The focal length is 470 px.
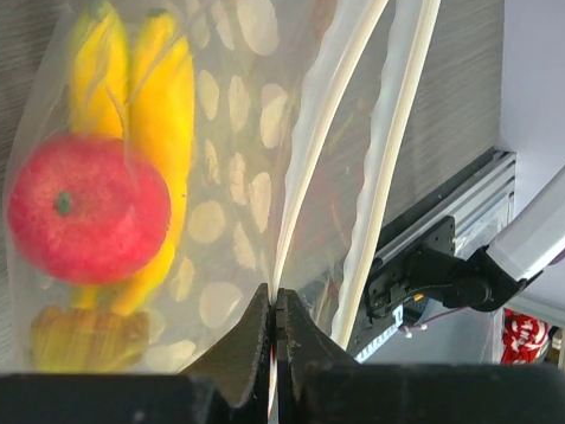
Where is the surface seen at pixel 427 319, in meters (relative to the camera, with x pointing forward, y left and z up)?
(0.693, -0.219, -0.162)

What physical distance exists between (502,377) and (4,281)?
32.6 cm

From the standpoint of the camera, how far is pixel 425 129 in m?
0.582

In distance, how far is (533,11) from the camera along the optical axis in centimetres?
65.1

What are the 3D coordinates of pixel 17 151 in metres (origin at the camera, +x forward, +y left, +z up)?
(0.279, 0.158, 0.036)

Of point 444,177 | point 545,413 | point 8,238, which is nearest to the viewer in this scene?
point 545,413

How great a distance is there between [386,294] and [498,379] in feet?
1.874

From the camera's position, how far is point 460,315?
77.6 centimetres

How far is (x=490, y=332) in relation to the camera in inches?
35.05

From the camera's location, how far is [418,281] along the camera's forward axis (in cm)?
59.2

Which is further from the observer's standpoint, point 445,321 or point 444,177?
point 445,321

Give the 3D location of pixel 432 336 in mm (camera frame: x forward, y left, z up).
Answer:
(725, -239, -198)

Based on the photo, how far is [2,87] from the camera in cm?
27.2

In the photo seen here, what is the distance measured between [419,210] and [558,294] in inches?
15.87

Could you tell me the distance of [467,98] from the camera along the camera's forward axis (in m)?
0.635

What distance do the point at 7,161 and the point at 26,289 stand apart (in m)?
0.081

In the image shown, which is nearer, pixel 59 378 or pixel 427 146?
pixel 59 378

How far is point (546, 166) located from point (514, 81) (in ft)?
0.489

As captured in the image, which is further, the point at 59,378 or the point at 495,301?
the point at 495,301

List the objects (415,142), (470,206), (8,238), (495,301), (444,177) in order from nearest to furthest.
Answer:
(8,238) → (495,301) → (415,142) → (444,177) → (470,206)

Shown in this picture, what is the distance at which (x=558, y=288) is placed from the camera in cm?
81.6

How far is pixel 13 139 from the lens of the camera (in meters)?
0.280

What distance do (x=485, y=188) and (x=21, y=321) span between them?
2.165 ft
